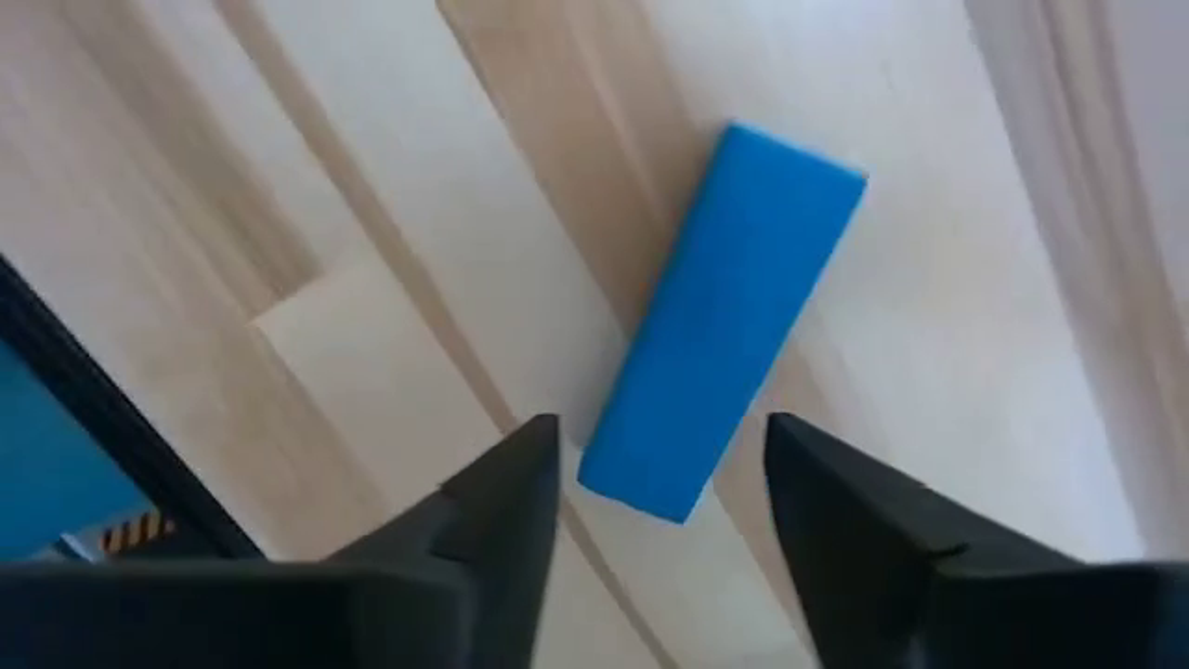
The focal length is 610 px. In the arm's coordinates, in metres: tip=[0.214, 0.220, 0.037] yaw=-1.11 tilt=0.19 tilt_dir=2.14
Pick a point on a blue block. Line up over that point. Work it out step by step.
Blue block: pixel (723, 320)
Spot straight below the gripper: (671, 380)
Offset right in the image ≈ 0.010 m
Offset up in the image ≈ 0.014 m
Image right, in the arm's axes = (cos(yaw), sin(yaw)) = (cos(-1.11), sin(-1.11)) = (0.445, -0.896)
Image up, in the arm's axes = (-sin(yaw), cos(yaw)) = (0.896, 0.445)
Move = offset right * image right + offset up * image up = 0.010 * (0.445, -0.896) + 0.014 * (0.896, 0.445) = (0.017, -0.003) m
Target = tip + move = (0.214, 0.220) + (0.017, -0.003) = (0.231, 0.217) m
Distance to move = sqrt(0.017^2 + (-0.003)^2) = 0.017 m
Lined up before the move (within 0.02 m)? 0.017 < 0.02, so yes
